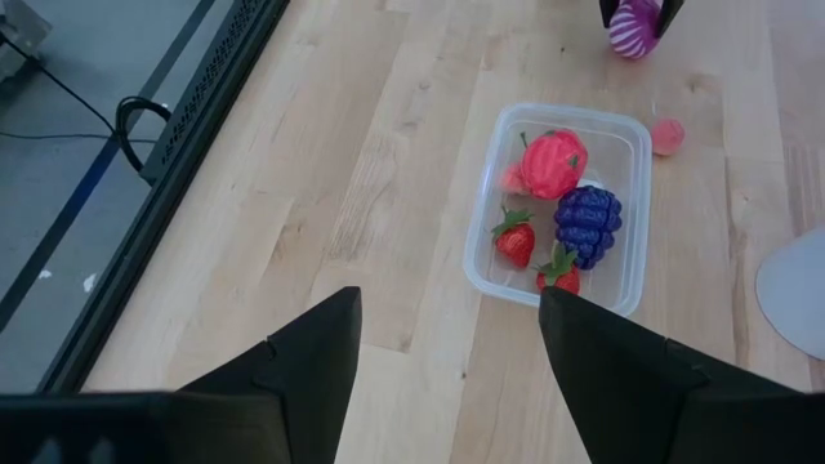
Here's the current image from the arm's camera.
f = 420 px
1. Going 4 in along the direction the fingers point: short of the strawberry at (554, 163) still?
Yes
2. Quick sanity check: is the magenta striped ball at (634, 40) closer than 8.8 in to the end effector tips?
No
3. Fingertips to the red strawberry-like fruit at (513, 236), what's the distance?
About 0.23 m from the red strawberry-like fruit at (513, 236).
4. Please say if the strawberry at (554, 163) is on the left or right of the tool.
That's right.
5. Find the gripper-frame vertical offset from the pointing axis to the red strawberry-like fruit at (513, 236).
The up/down offset of the red strawberry-like fruit at (513, 236) from the tool axis, in the end effector's frame, is 0.06 m down.
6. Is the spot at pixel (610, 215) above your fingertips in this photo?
Yes.
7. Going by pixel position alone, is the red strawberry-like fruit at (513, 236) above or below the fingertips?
The red strawberry-like fruit at (513, 236) appears above the fingertips in the image.
